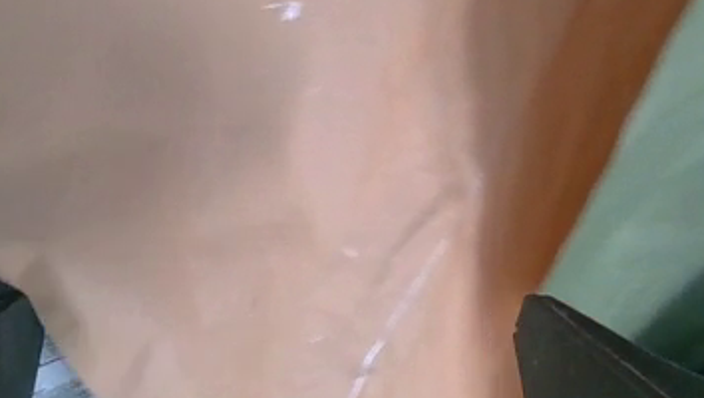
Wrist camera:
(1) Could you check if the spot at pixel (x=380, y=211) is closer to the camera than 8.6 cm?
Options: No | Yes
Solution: No
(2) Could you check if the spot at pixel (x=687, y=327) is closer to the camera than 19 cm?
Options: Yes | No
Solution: No
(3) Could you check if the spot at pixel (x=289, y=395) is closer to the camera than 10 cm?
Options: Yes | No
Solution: No
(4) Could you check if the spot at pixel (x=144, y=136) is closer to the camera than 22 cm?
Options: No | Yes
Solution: Yes
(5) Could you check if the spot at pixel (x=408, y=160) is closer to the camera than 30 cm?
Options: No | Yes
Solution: Yes
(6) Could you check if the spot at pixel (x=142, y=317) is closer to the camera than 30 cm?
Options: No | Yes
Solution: Yes
